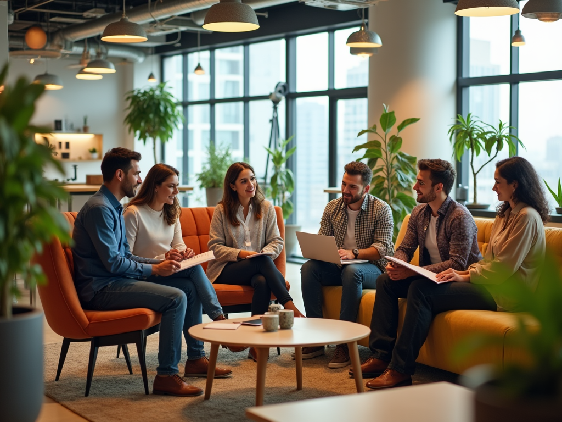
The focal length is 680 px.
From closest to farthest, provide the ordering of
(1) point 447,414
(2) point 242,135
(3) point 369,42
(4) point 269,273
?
(1) point 447,414, (4) point 269,273, (3) point 369,42, (2) point 242,135

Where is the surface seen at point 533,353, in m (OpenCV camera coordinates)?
(0.44, 0.25, 1.18)

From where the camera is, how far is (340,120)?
8.86 m

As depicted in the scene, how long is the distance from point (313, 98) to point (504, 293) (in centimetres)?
818

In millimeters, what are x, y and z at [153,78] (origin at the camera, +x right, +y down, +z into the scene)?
(-2008, -2095, 10727)

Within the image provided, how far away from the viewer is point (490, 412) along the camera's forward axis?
1.25 meters

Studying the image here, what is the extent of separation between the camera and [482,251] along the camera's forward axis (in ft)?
13.7

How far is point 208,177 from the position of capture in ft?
31.9

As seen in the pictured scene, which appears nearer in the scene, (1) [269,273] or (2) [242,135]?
(1) [269,273]

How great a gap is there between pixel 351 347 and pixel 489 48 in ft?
15.6

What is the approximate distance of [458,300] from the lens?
368 centimetres

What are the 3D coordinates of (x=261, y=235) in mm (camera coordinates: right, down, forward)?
(-129, 162, 4488)

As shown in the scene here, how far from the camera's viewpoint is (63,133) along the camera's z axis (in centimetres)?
1203

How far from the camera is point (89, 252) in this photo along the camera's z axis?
3.54m

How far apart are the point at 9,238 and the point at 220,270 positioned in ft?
7.93

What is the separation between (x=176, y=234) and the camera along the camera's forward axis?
4.27 m

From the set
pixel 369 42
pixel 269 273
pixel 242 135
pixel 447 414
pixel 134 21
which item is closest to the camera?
pixel 447 414

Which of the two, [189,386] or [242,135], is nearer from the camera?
[189,386]

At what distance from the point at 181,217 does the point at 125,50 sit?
6.80 meters

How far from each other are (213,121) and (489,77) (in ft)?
17.2

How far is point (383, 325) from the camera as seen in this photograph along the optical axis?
389 centimetres

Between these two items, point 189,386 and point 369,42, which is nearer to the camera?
point 189,386

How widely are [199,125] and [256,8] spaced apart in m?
4.04
